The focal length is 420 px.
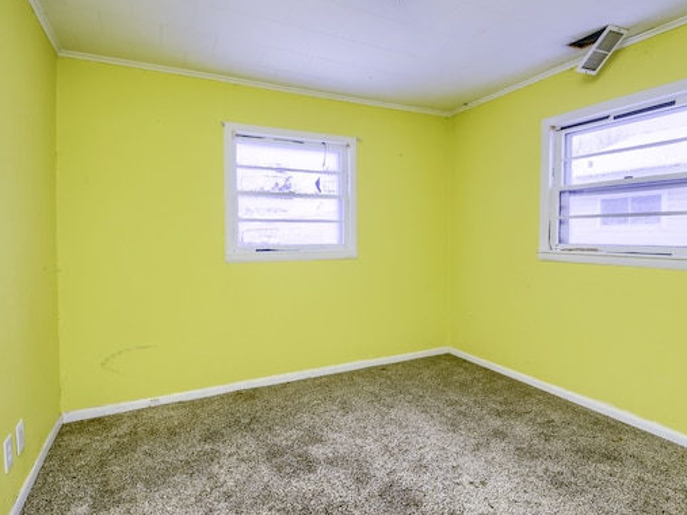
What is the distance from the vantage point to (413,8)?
2.19 meters

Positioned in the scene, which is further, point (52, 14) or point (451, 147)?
point (451, 147)

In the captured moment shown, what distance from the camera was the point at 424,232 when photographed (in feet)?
13.2

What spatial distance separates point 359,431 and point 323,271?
142 centimetres

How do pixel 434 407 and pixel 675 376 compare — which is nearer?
pixel 675 376

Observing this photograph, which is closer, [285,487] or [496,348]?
[285,487]

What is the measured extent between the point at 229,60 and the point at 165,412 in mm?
2420

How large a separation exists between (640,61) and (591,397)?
218 cm

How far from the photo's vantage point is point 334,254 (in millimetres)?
3606

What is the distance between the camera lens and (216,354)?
10.5 ft

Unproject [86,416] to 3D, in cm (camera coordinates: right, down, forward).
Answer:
(-168, 105, 280)

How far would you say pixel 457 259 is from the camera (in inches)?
158

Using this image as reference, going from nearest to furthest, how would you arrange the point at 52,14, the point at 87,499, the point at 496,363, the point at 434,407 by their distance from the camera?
the point at 87,499
the point at 52,14
the point at 434,407
the point at 496,363

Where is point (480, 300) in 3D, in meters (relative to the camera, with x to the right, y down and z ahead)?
(1.26, 0.39, 3.76)

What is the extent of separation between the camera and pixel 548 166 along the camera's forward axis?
10.1 feet

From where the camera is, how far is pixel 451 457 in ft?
7.30

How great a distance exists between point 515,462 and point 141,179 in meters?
2.92

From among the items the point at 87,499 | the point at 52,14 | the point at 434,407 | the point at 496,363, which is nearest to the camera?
the point at 87,499

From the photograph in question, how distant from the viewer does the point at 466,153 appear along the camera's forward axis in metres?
3.87

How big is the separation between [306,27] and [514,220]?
7.03 feet

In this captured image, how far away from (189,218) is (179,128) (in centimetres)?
65

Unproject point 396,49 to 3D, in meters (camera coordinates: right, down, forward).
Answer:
(0.34, -1.33, 2.66)

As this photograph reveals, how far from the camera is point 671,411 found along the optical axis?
2325 millimetres
